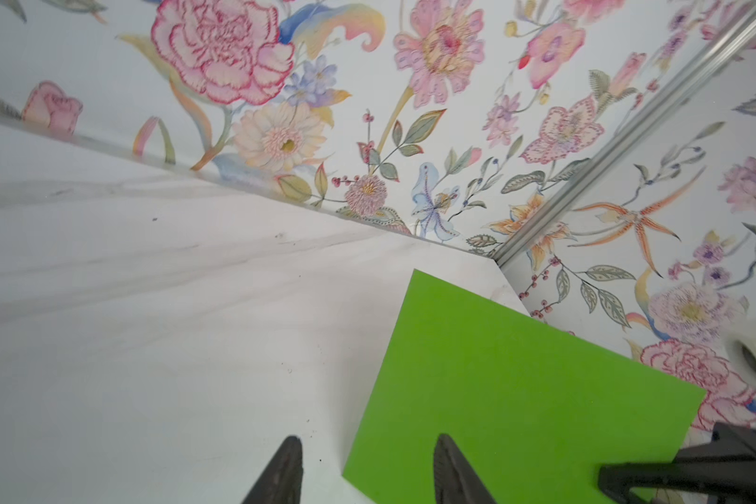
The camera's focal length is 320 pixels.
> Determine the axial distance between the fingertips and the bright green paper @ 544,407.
Looks like 97 millimetres.
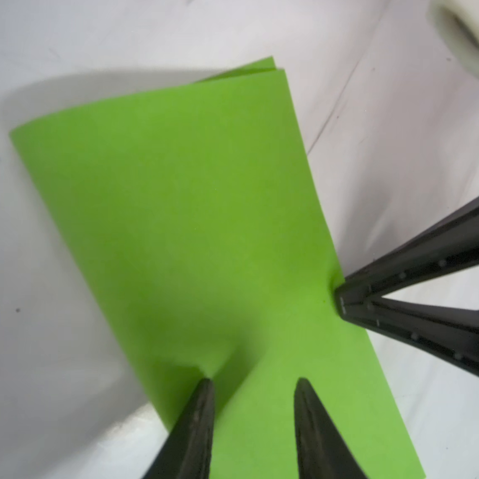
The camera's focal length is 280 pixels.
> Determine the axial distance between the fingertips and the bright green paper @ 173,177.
Looks like 32 millimetres.
